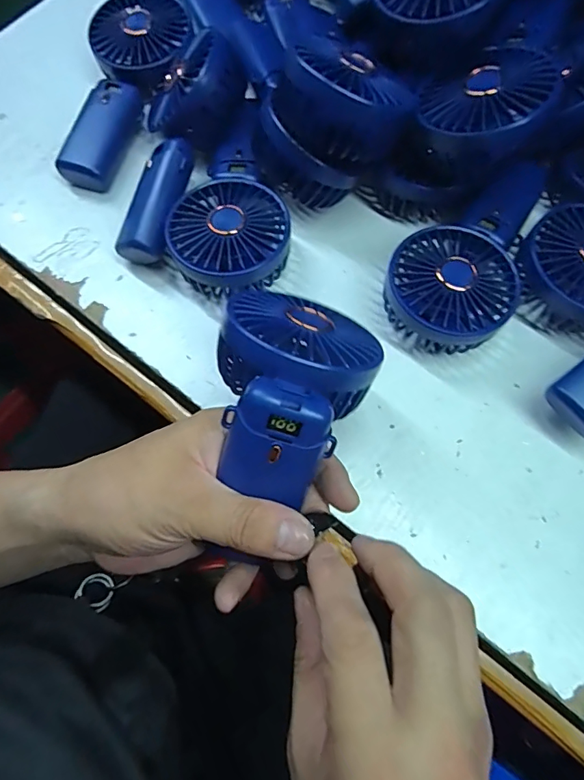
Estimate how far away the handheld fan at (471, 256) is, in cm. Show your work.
Endpoints: (382, 296), (543, 186)
Real size ~ 14.1 cm
Apparent size = sqrt((543 - 382)**2 + (296 - 186)**2) = 195 px
Focal length ~ 480 px
Distance = focal length * real size / apparent size = 480 * 14.1 / 195 = 34.7 cm
